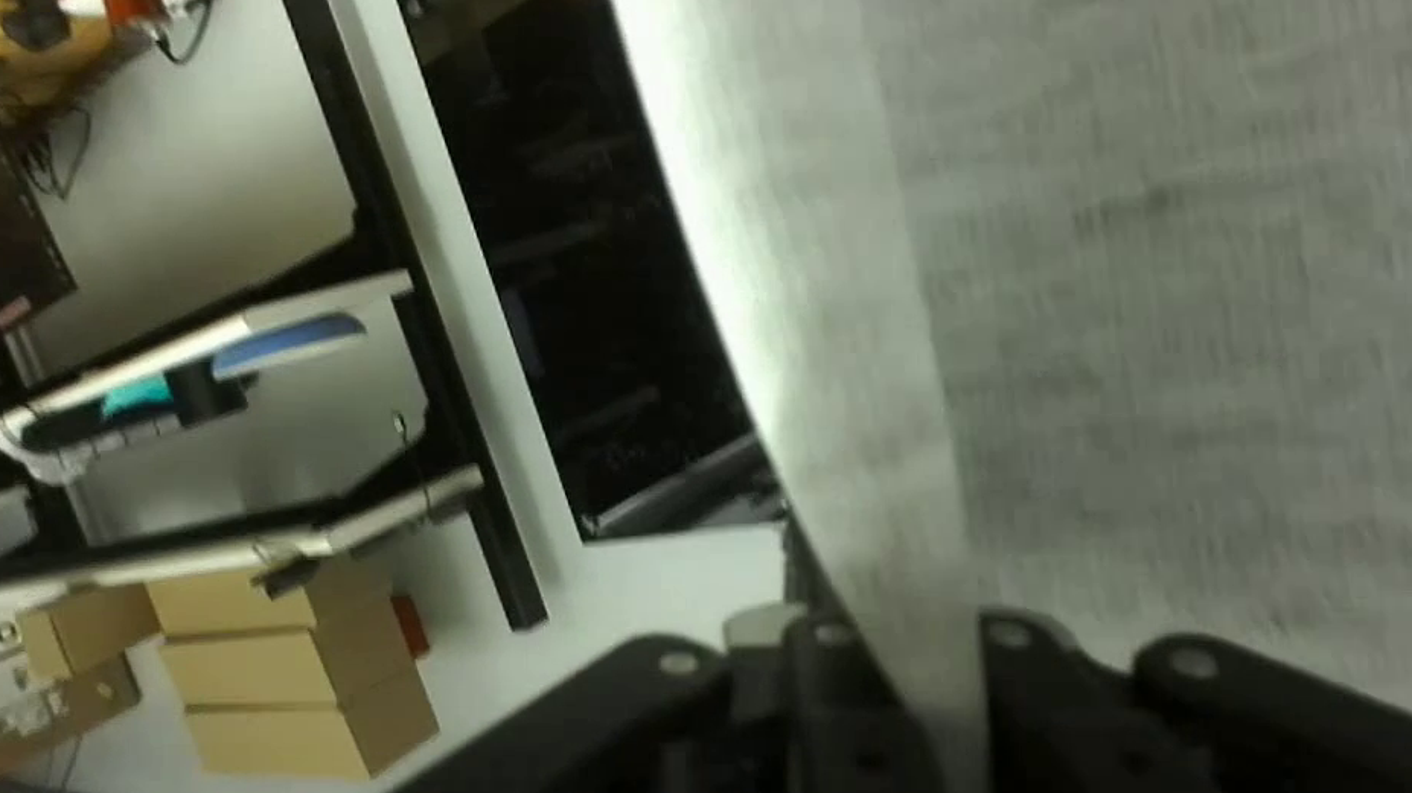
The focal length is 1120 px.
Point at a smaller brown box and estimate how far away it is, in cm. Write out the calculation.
Location: (98, 623)
Opposite edges: (74, 594), (101, 663)
Span in pixels = √((101 - 74)² + (663 - 594)²) = 74 px
Real span ≈ 15.2 cm
Depth = focal length × real span / span in pixels = 1120 × 15.2 / 74 = 230.1 cm
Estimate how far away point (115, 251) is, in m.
2.620
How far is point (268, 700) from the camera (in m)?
2.061
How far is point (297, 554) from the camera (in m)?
1.793
